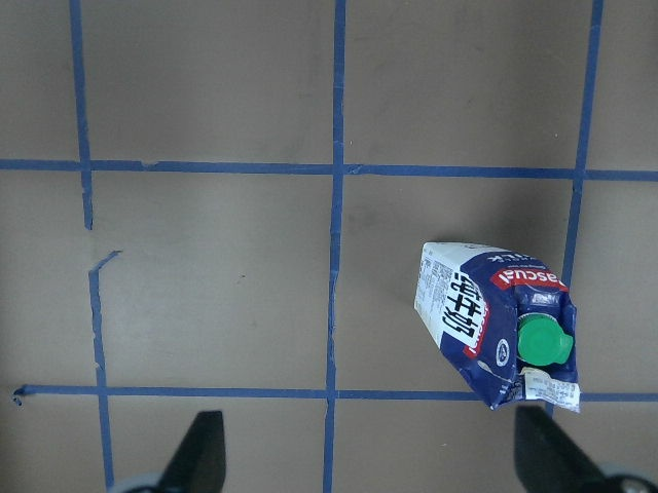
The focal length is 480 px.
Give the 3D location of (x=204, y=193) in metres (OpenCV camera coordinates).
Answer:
(-0.125, -0.052, 0.470)

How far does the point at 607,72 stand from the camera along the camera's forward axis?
17.78 inches

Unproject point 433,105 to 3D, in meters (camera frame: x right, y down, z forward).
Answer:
(0.097, -0.135, 0.456)

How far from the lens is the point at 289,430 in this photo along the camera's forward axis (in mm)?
523

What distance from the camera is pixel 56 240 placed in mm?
478

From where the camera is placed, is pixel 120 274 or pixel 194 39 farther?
pixel 120 274

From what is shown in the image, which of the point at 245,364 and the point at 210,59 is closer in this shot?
the point at 210,59

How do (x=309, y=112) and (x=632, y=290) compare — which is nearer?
(x=309, y=112)

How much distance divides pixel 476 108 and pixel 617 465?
1.415ft

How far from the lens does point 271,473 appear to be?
534mm

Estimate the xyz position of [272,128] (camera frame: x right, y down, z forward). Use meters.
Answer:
(-0.056, -0.113, 0.459)

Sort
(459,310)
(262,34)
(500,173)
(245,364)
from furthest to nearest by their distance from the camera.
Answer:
1. (245,364)
2. (500,173)
3. (262,34)
4. (459,310)

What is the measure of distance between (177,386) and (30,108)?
312 mm

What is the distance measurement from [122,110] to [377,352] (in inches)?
13.78

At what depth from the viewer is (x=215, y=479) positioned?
5.29 inches

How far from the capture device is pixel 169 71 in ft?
1.467

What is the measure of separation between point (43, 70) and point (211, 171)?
0.179m

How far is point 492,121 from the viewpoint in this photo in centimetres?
46.0

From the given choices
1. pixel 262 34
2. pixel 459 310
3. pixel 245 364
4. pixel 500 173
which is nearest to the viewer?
pixel 459 310

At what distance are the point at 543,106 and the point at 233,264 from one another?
1.113 feet

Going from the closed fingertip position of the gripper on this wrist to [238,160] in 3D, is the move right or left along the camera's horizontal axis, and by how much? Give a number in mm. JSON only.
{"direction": "left", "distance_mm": 102}

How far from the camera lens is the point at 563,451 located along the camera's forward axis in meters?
0.117

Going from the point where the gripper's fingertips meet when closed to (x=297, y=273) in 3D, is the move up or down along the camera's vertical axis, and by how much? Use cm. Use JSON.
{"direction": "up", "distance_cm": 3.0}

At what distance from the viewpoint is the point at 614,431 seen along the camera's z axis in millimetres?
529

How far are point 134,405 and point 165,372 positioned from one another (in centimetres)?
5.3

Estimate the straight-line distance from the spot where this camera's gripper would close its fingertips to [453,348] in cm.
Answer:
22.7

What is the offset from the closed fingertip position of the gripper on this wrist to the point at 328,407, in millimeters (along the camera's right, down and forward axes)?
(-15, 117, 358)
